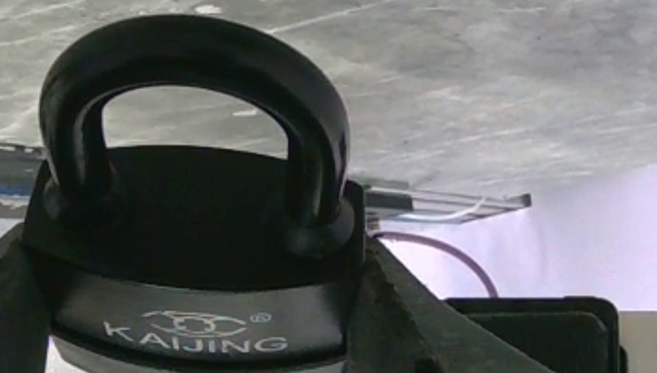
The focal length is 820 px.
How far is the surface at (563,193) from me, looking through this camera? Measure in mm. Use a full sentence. The z-distance from the camera to the surface at (563,193) is 753 millimetres.
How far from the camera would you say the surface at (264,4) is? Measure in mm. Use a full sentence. The surface at (264,4) sits 224 millimetres from the camera.
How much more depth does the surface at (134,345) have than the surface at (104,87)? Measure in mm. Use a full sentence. The depth gap between the surface at (104,87) and the farther surface at (134,345) is 37 millimetres.
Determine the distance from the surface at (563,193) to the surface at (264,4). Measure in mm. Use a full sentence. The real-world distance between the surface at (563,193) and the surface at (264,4) is approximately 578 millimetres.
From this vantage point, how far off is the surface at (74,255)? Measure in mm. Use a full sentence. In camera coordinates, the surface at (74,255) has a depth of 125 millimetres.
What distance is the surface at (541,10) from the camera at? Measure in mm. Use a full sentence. In camera coordinates, the surface at (541,10) has a depth of 267 millimetres.
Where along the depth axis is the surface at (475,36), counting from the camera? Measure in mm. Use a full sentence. The surface at (475,36) has a depth from the camera of 281 millimetres.
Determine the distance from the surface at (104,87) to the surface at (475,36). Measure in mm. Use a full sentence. Measured in 3D, the distance from the surface at (104,87) to the surface at (475,36) is 199 millimetres.
